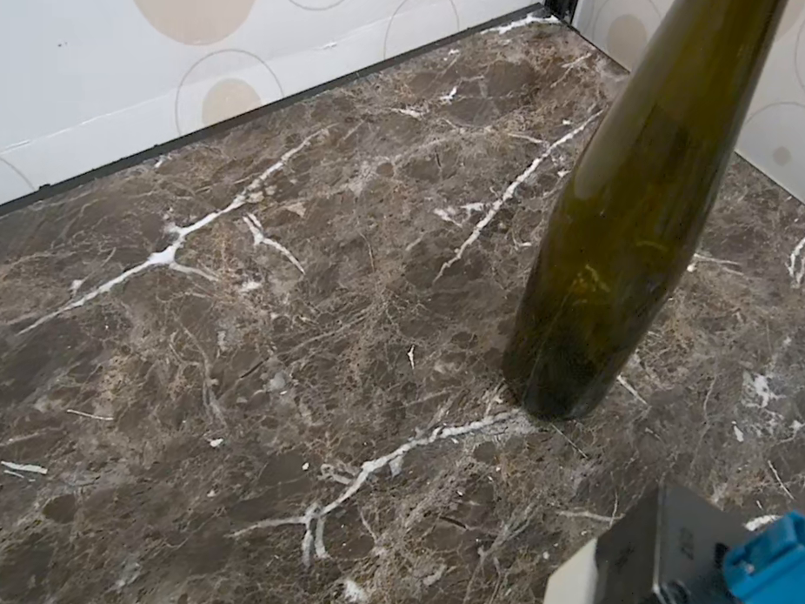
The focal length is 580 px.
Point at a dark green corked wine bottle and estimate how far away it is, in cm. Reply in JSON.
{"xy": [628, 218], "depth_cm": 26.6}
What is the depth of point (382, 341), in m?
0.412
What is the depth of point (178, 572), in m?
0.319
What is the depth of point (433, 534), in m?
0.349
